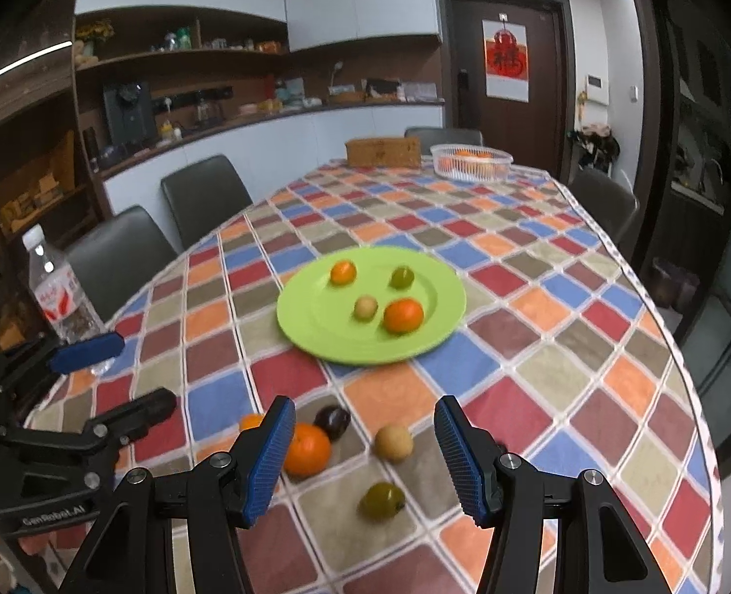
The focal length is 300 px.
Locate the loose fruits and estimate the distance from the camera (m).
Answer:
[394, 442], 0.197 m

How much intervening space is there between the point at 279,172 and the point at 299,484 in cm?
170.6

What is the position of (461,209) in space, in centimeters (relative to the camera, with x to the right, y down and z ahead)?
(20.3, -18.9, 60.7)

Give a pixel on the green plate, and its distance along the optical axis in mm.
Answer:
[311, 325], 325 mm

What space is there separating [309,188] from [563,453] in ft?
2.762

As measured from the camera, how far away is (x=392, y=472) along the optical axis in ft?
0.647

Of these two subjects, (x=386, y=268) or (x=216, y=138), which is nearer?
(x=386, y=268)

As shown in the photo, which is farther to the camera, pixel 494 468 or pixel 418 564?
pixel 418 564

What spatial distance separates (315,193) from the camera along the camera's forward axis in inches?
30.51

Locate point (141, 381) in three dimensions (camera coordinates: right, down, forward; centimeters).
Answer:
(-27.1, 9.6, 28.2)

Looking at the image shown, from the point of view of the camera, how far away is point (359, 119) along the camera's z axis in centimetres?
179.6

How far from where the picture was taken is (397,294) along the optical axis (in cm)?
36.8

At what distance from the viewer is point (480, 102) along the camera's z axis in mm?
1850

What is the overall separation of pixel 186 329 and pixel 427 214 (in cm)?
47.7

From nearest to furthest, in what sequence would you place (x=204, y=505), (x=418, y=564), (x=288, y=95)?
(x=204, y=505) < (x=418, y=564) < (x=288, y=95)

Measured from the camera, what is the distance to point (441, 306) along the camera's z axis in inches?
12.84

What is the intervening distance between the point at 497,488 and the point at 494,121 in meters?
2.513

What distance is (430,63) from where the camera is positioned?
164.0cm

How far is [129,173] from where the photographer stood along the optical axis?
2.447 feet

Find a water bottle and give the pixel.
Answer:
[58, 296]
